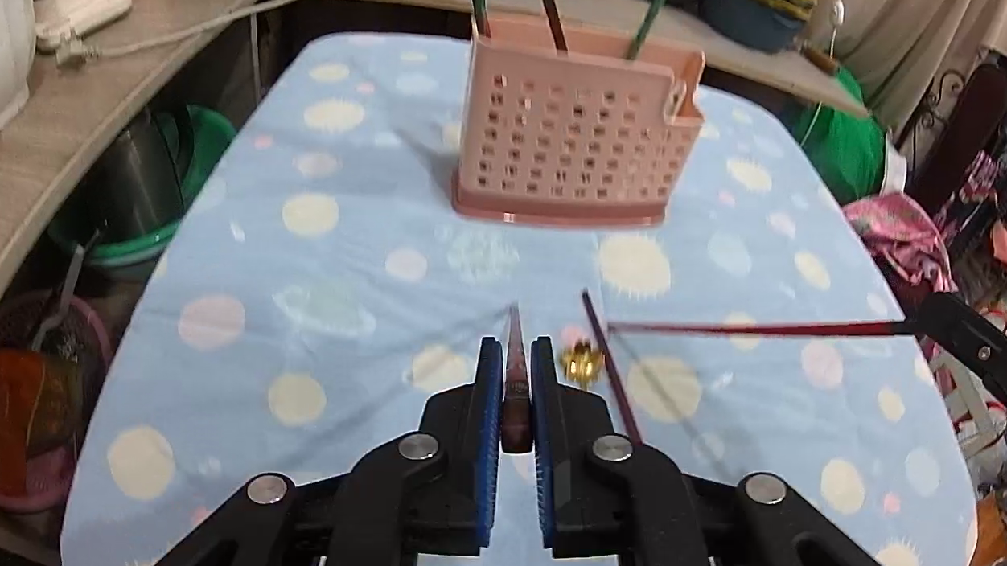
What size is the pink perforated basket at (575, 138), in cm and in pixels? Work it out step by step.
Physical size ≈ 16.0 cm
Edges: (568, 226), (595, 29)
Size in the image = sqrt((595 - 568)^2 + (226 - 29)^2) = 199 px
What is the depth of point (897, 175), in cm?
98.0
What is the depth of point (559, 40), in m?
0.297
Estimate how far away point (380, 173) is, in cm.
41.0
